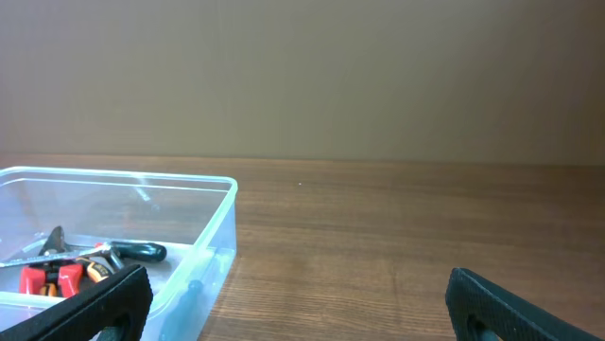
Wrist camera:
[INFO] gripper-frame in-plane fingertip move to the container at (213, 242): Left 8 cm and down 10 cm.
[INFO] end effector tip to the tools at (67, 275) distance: 32 cm.
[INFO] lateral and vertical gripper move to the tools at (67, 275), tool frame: Left 24 cm and down 15 cm.
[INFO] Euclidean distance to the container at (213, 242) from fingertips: 20 cm.
